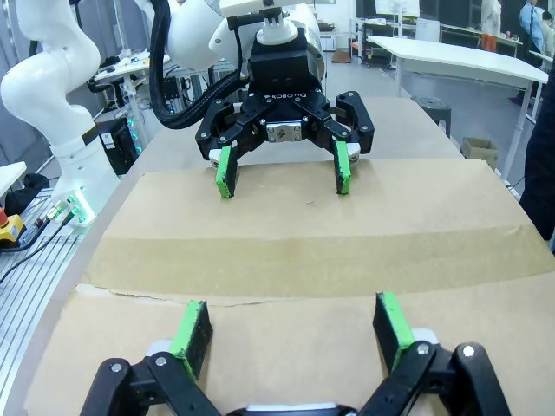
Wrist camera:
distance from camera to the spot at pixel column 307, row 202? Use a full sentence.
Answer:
From the viewpoint of this photo, the spot at pixel column 307, row 202 is 0.234m away.
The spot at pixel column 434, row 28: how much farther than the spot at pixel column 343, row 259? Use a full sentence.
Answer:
Along the optical axis, the spot at pixel column 434, row 28 lies beyond the spot at pixel column 343, row 259 by 3.157m.
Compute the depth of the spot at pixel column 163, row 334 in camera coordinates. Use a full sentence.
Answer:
The camera sees the spot at pixel column 163, row 334 at a depth of 0.155m.
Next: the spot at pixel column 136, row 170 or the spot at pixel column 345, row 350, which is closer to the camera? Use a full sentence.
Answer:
The spot at pixel column 136, row 170 and the spot at pixel column 345, row 350 differ in depth, and the closer of them is the spot at pixel column 345, row 350.
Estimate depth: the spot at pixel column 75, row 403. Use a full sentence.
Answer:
The spot at pixel column 75, row 403 has a depth from the camera of 0.119m.
